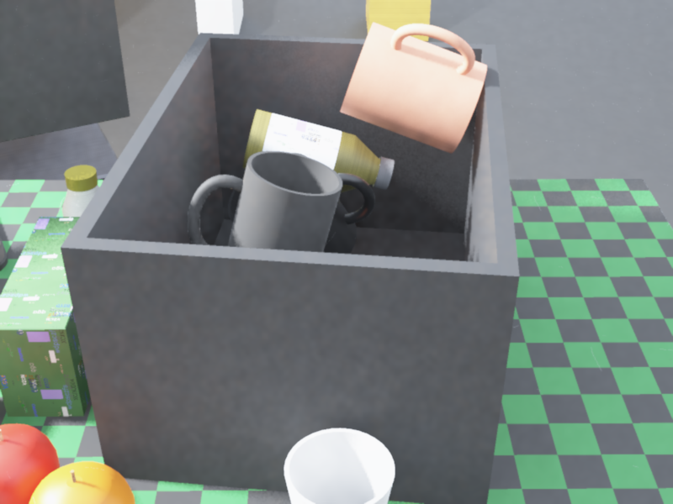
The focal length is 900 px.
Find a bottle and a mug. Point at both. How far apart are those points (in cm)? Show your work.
Bottle: at (319, 147), depth: about 84.2 cm
Mug: at (415, 85), depth: about 80.8 cm
Offset in the image plane: about 10.1 cm
Depth offset = 84.2 - 80.8 = 3.4 cm
Distance = sqrt(offset in the image plane^2 + depth offset^2) = sqrt(10.1^2 + 3.4^2) = 10.7 cm
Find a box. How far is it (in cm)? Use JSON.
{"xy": [41, 331], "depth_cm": 72.3}
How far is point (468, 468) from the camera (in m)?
0.672
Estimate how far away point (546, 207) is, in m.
1.065
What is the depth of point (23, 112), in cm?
95.6
